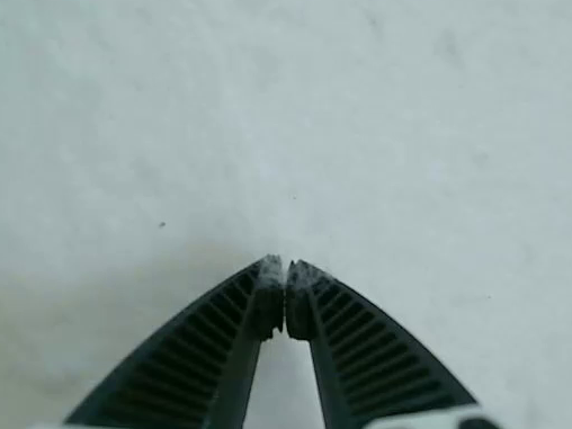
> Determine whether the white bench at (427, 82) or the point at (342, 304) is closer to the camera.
the point at (342, 304)
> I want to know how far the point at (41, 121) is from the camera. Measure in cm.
15.8cm
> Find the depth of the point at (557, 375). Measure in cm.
16.9cm
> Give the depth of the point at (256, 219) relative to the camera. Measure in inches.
6.4in
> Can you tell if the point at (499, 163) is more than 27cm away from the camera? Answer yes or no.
no
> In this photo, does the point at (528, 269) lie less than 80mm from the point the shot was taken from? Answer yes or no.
no
